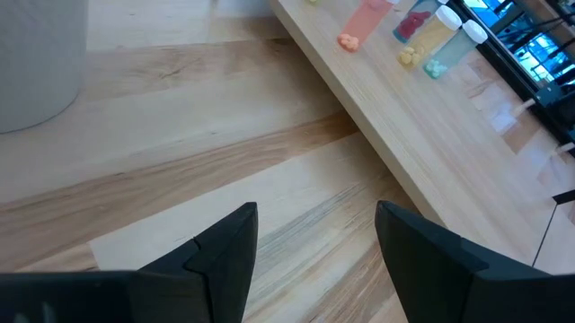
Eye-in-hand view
Q: What is the projected distance from the fingertips to the pink medicine bottle @ x=354, y=34 along the approach direction in inches?
A: 8.1
Q: For the pink medicine bottle @ x=354, y=34, what's the left/right correction for the gripper in inches? Positive means right.
A: 2.0
